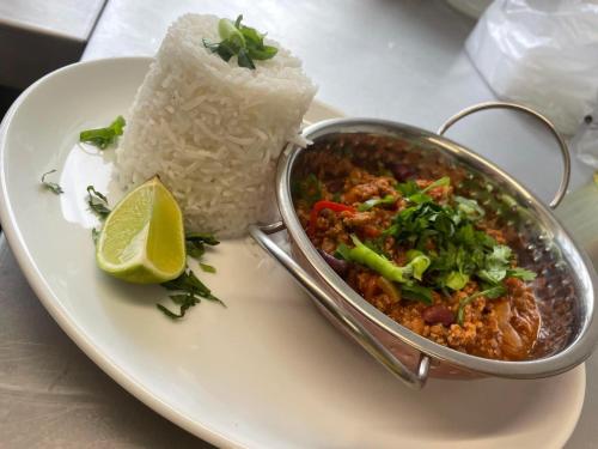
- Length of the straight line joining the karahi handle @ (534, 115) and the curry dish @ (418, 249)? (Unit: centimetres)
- 10.5 cm
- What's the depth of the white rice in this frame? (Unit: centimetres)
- 41.3 cm
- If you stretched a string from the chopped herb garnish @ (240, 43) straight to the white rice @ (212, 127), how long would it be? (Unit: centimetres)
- 4.1 cm
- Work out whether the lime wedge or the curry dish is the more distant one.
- The curry dish
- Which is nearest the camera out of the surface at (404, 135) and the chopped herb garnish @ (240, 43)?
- The chopped herb garnish @ (240, 43)
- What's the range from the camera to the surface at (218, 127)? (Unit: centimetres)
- 41.3 cm
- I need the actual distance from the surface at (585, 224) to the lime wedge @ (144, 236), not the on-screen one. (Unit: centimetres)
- 27.0 cm
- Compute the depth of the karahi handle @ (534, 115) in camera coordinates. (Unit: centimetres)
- 48.0 cm
